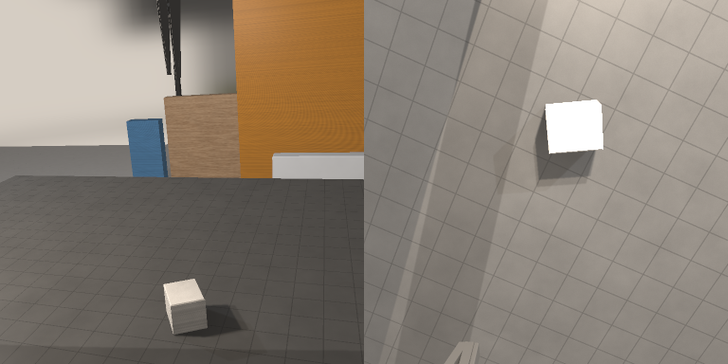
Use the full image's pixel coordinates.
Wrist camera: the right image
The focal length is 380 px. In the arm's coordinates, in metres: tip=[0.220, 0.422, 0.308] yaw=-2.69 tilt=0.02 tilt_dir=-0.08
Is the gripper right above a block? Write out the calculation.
Block: pixel (574, 126)
Where the gripper would land: (575, 142)
Error right in the image ≈ -0.001 m
Error up in the image ≈ 0.014 m
Image right, in the arm's axes = (cos(yaw), sin(yaw)) = (cos(-2.69), sin(-2.69)) = (-0.900, -0.436)
Image up, in the arm's axes = (-sin(yaw), cos(yaw)) = (0.436, -0.900)
Move = error right × image right + error up × image up = -0.001 × (-0.900, -0.436) + 0.014 × (0.436, -0.900) = (0.007, -0.012) m
Goal = tip + move = (0.220, 0.422) + (0.007, -0.012) = (0.227, 0.410) m
Distance to move = √(0.007² + (-0.012)²) = 0.014 m
Lined up (within 0.02 m)? 0.014 < 0.02, so yes
